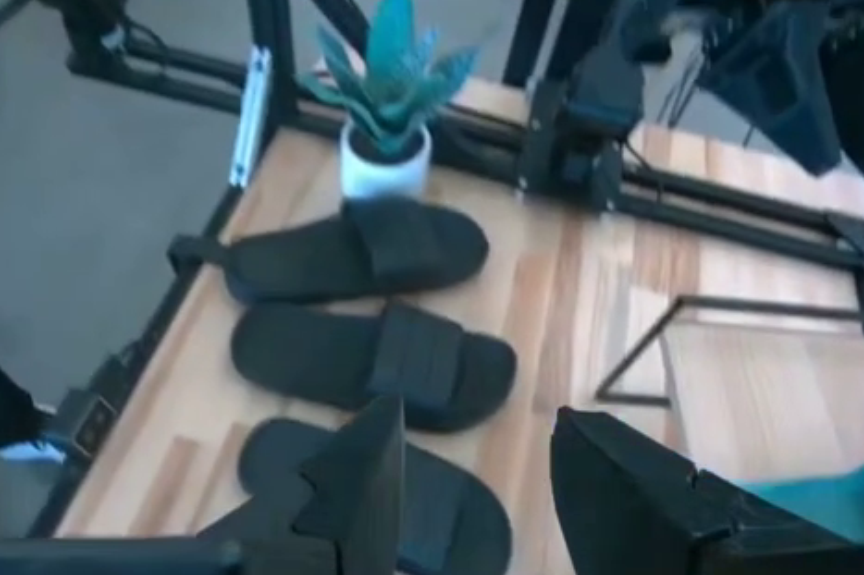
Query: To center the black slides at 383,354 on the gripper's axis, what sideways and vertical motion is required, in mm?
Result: The gripper should go 45 mm to the left and 165 mm down.
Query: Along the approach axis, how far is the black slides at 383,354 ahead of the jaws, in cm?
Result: Roughly 38.4 cm.
